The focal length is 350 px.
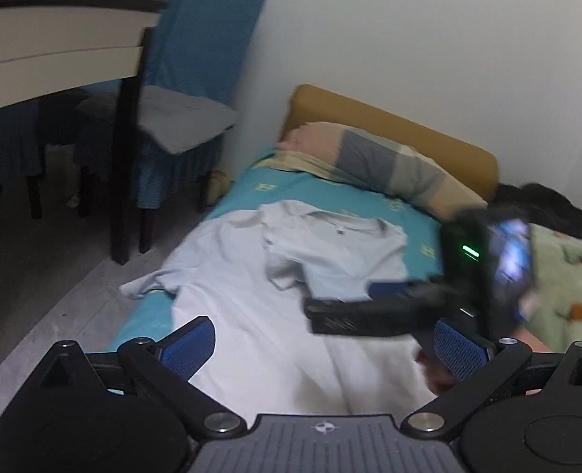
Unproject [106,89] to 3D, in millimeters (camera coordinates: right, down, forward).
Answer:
(-599, -462, 939)

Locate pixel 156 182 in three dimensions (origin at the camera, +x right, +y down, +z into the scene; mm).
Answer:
(-393, -155, 964)

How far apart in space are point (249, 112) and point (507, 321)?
52.42 inches

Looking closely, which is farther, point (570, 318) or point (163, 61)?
point (163, 61)

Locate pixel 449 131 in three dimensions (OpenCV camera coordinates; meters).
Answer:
(0.607, -0.409, 1.217)

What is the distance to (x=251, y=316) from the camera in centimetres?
43.2

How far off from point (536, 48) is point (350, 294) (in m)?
1.27

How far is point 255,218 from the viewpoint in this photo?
61.7 cm

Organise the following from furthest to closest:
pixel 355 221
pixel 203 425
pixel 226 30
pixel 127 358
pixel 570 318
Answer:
pixel 226 30
pixel 355 221
pixel 570 318
pixel 127 358
pixel 203 425

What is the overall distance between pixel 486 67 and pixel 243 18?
915mm

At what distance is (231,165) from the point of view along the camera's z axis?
1.48 metres

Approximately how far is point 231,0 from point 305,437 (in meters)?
1.30

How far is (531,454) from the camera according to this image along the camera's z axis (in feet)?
0.14

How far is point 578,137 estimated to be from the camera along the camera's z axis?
1.06 m

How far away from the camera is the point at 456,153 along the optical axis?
3.811 feet

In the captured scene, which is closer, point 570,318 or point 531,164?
point 570,318

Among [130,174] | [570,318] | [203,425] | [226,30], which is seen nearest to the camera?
[203,425]

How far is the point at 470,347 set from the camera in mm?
97

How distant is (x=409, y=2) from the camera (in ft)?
3.39

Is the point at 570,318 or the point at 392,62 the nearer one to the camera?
the point at 570,318

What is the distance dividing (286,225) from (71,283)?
28.49 inches

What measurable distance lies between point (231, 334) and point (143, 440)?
1.190 feet

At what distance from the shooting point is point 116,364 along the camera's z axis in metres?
0.09
